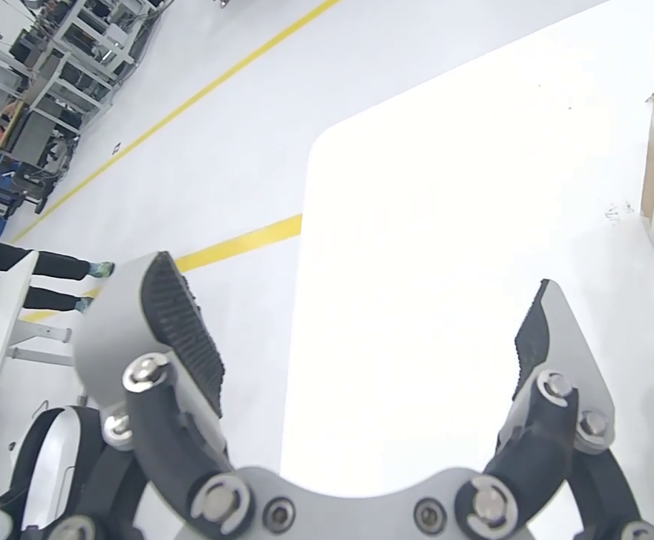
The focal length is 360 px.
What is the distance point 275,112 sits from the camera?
190.5 centimetres

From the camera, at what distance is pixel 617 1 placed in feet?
1.196

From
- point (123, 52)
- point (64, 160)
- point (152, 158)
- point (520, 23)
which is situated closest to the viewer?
point (520, 23)

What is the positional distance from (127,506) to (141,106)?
13.229ft

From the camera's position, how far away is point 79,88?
4.219 meters

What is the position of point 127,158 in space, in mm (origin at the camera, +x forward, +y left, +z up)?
(3119, 1710, 953)

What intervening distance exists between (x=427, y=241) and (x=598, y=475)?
1.211ft

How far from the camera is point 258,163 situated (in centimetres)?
184.6

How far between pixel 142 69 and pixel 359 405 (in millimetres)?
4566

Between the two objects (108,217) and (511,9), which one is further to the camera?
(108,217)

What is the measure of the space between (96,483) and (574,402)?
109mm

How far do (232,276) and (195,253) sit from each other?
1.266 feet

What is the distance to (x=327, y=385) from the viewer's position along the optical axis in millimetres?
447

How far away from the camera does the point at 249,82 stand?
7.253ft

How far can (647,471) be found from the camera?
0.240 metres

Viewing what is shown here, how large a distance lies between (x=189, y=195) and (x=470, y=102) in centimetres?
203.3

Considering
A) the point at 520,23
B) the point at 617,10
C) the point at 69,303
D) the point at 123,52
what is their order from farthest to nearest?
the point at 123,52
the point at 69,303
the point at 520,23
the point at 617,10

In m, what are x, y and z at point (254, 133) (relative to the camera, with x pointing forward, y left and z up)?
(1.971, 0.399, 0.751)

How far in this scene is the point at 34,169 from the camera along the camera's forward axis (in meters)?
4.465

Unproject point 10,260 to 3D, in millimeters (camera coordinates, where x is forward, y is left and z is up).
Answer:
(2062, 1794, 54)

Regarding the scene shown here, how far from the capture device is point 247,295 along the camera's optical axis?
61.90 inches

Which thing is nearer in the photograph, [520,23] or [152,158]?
[520,23]

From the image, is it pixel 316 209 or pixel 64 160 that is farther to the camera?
pixel 64 160
